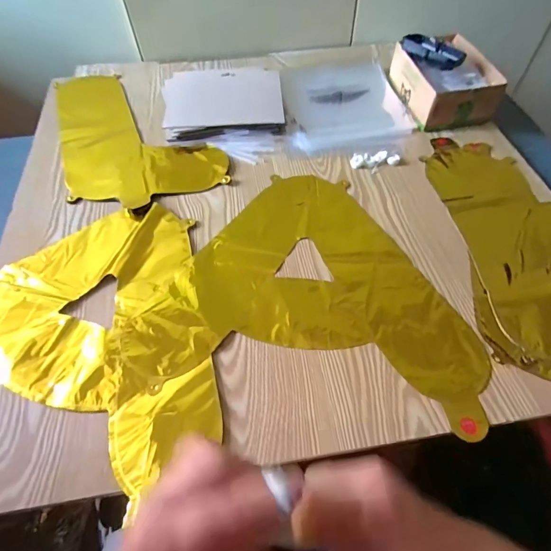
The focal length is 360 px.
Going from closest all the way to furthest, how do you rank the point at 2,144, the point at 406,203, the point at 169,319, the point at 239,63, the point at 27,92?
the point at 169,319
the point at 406,203
the point at 2,144
the point at 239,63
the point at 27,92

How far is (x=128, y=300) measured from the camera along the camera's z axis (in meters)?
0.444

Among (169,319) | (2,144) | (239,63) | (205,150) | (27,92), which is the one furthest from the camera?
(27,92)

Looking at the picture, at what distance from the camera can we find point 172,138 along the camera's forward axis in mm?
632

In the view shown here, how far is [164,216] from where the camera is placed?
0.525 meters

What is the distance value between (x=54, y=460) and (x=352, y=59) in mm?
796

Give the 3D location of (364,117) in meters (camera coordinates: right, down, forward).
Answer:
(0.168, -0.297, 0.681)

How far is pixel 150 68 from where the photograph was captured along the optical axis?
0.754 m

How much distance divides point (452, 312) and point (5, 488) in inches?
19.55

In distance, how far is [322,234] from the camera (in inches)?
19.88

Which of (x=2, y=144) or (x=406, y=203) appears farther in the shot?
(x=2, y=144)

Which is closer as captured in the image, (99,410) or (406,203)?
(99,410)

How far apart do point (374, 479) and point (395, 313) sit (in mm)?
235

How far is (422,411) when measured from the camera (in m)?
0.366

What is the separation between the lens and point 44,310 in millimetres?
434

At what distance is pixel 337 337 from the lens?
16.40 inches

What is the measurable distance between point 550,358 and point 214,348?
0.366 m

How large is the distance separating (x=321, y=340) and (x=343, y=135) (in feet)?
1.304

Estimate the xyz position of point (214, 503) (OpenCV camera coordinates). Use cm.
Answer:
(-3.1, 11.4, 18.1)

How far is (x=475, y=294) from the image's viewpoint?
1.461 feet

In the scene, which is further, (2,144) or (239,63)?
(239,63)

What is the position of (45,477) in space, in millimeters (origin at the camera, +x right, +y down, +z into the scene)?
(-217, 191, 343)

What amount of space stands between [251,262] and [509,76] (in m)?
1.039
